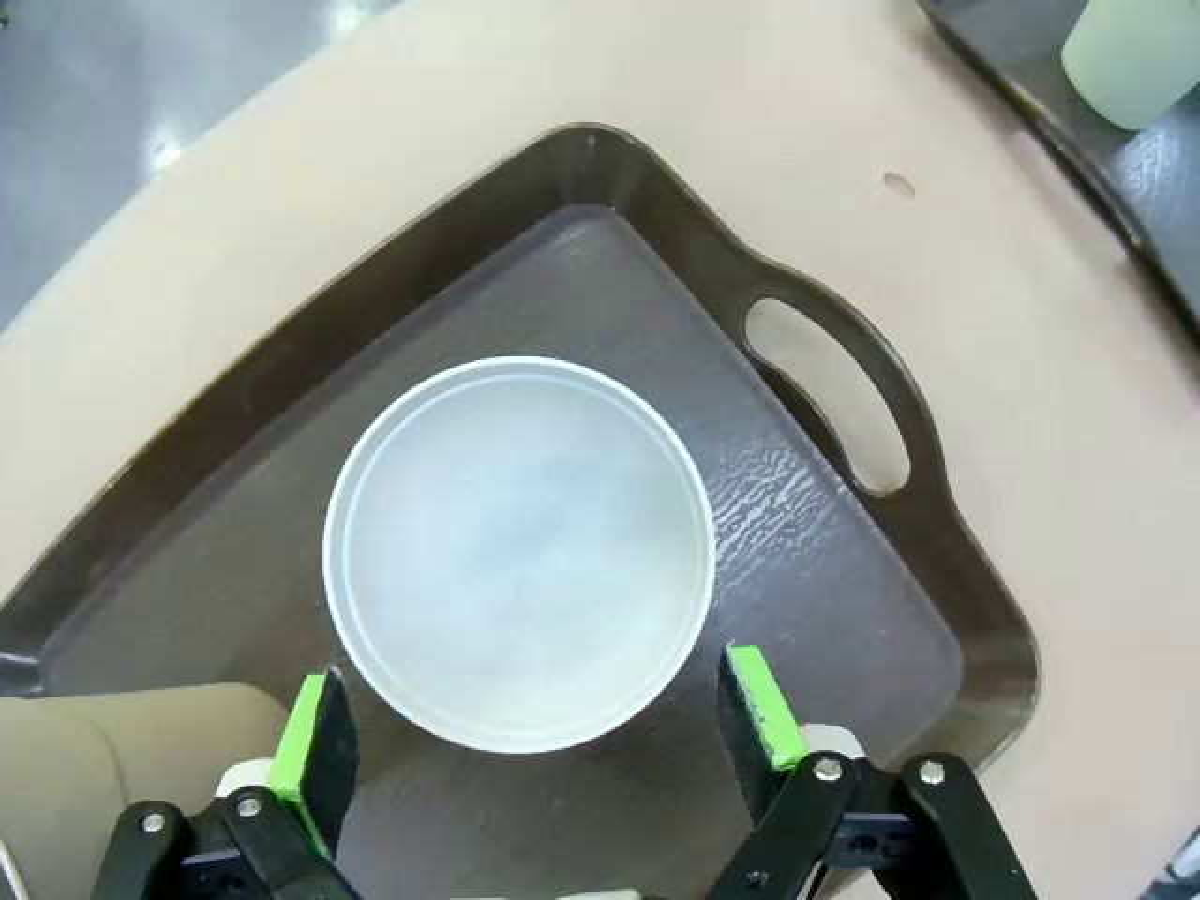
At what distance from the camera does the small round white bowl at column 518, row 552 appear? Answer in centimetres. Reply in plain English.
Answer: The depth of the small round white bowl at column 518, row 552 is 23.4 centimeters.
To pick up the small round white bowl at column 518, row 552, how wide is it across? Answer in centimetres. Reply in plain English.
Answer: The width of the small round white bowl at column 518, row 552 is 11.5 centimeters.
